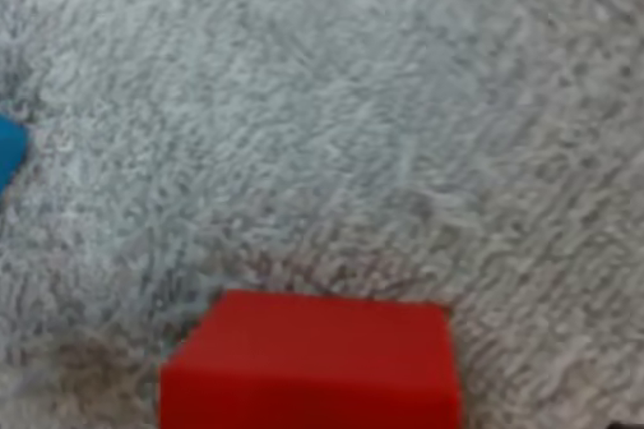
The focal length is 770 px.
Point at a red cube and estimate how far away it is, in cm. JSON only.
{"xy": [310, 409], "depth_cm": 10.2}
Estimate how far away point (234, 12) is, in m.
0.133
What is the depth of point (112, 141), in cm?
14.0
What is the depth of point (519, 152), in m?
0.131
